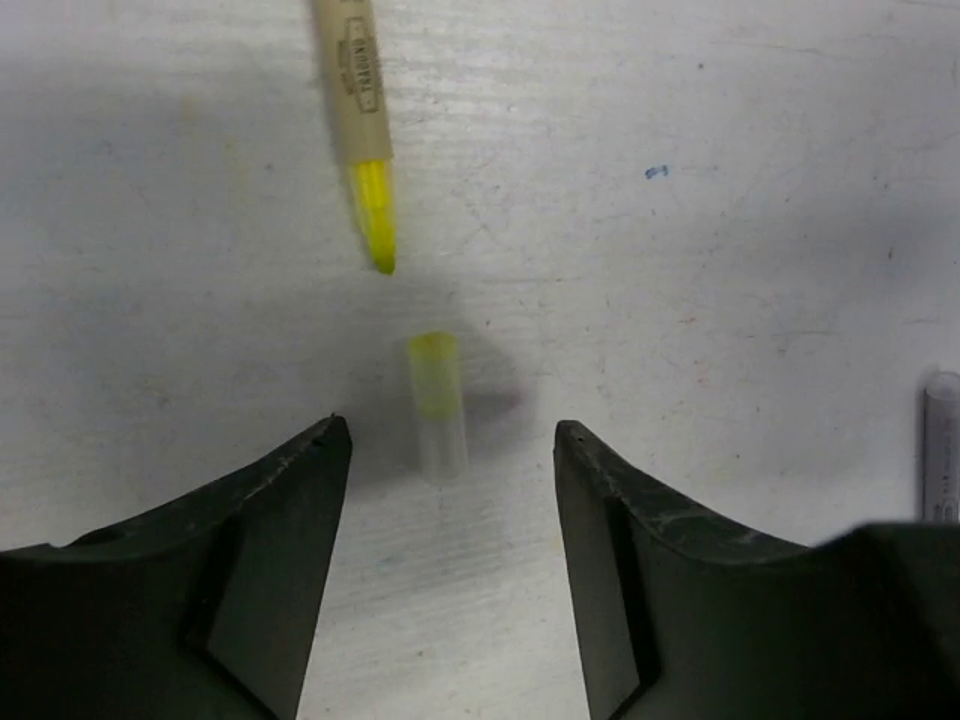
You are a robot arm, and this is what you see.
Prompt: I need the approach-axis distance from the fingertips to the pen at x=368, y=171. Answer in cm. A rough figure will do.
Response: 3

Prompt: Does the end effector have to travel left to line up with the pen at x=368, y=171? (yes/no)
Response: yes

